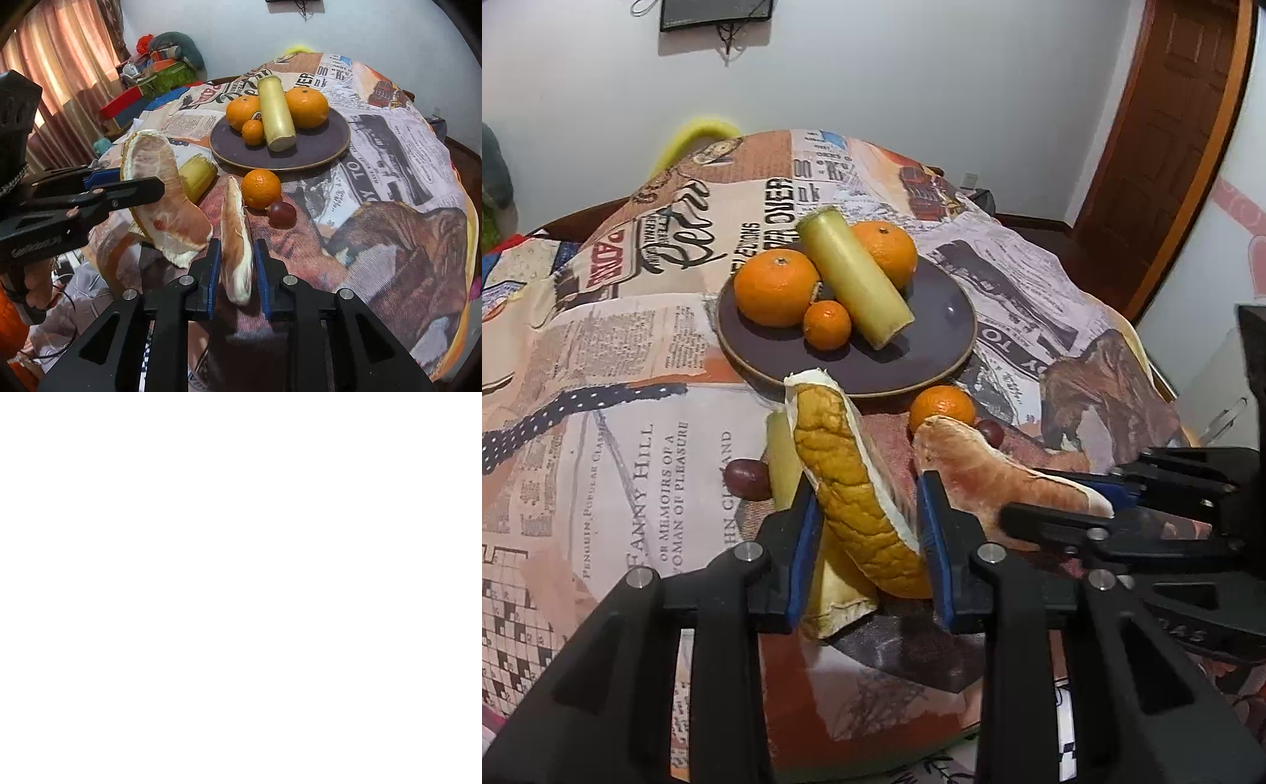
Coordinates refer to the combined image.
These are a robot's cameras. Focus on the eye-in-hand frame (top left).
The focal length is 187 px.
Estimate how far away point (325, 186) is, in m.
0.169
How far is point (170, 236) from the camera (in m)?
0.136
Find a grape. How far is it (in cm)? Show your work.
Pixel: (282, 212)
Edges: (281, 201), (281, 227)
Size in pixels = 227 - 201 = 26 px
Actual size ≈ 2.2 cm
Distance = focal length * actual size / size in pixels = 187 * 2.2 / 26 = 15.8 cm
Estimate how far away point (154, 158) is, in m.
0.125
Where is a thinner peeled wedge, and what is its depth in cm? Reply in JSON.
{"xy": [236, 238], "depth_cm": 11.2}
